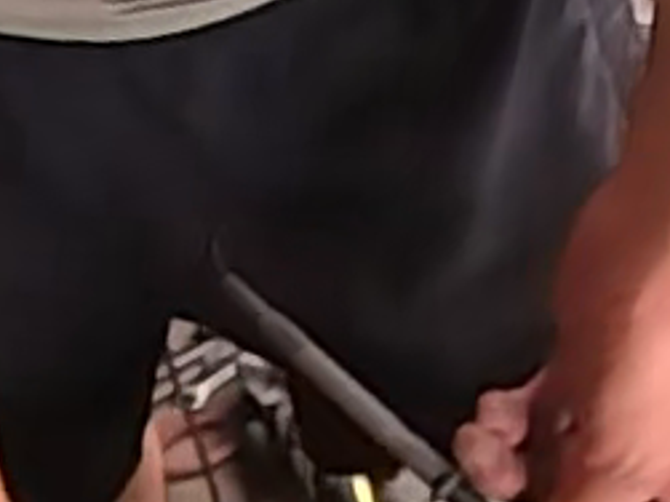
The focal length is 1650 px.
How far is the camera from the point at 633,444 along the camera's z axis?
1.420 ft

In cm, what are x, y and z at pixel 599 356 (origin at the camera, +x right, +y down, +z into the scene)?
(7.1, 2.8, 44.4)

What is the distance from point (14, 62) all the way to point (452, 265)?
0.589ft

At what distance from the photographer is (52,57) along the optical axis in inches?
20.43

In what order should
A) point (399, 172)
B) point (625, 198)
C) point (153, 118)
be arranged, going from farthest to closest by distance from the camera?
point (399, 172) > point (153, 118) > point (625, 198)

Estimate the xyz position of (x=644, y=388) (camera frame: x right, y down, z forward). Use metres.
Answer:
(0.080, 0.036, 0.431)

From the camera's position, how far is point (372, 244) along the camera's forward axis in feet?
1.931

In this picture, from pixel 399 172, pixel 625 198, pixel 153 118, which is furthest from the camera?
pixel 399 172

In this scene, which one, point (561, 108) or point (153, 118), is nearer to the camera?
point (153, 118)

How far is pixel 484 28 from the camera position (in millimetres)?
565

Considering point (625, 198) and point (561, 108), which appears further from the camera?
point (561, 108)

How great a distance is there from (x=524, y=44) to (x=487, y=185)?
0.174 feet

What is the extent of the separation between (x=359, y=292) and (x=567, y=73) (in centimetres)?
10.9

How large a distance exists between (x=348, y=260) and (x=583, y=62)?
111mm

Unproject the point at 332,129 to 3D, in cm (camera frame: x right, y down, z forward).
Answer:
(-0.1, -4.2, 56.9)

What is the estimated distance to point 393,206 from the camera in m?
0.585

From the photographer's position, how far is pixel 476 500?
1.518 ft

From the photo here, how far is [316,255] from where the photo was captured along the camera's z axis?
58.6 cm

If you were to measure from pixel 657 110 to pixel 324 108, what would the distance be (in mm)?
151

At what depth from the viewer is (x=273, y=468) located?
4.486 feet

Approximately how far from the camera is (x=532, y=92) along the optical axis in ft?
1.930

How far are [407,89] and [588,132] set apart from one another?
8.0 centimetres

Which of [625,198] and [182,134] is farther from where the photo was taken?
[182,134]
